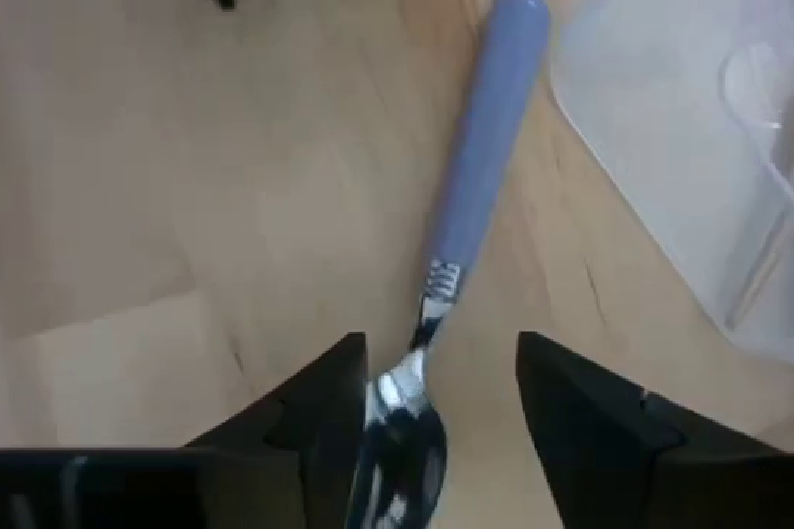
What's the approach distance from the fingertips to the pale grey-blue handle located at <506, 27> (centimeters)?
approx. 5.6 cm

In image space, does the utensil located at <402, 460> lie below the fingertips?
yes

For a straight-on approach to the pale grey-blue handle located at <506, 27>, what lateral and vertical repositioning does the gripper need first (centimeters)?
1.9 cm to the right, then 7.2 cm up

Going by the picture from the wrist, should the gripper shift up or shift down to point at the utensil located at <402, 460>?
down

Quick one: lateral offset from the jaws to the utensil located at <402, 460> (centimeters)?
1.1 cm to the left

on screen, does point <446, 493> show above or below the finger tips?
below

